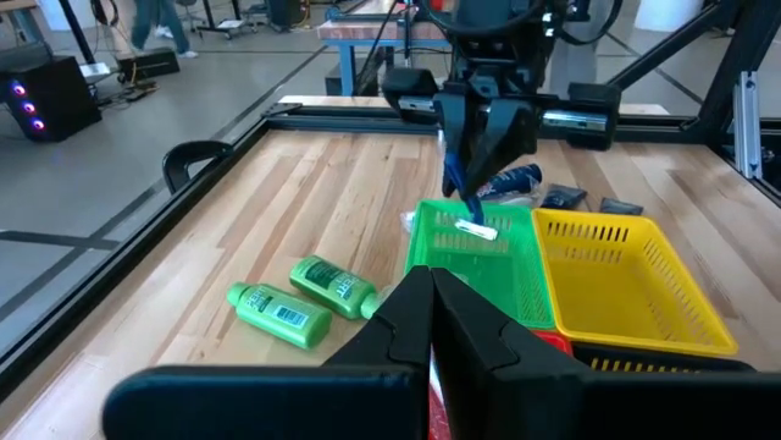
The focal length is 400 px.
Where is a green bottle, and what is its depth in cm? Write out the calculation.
Location: (291, 318)
Opposite edges: (269, 332), (285, 294)
Apparent span = sqrt((285 - 269)^2 + (332 - 294)^2) = 41 px
Physical span ≈ 3.4 cm
Distance = focal length * physical span / apparent span = 400 * 3.4 / 41 = 33.2 cm
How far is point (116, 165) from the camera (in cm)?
255.2
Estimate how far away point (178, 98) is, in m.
3.602
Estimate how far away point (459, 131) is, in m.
0.301
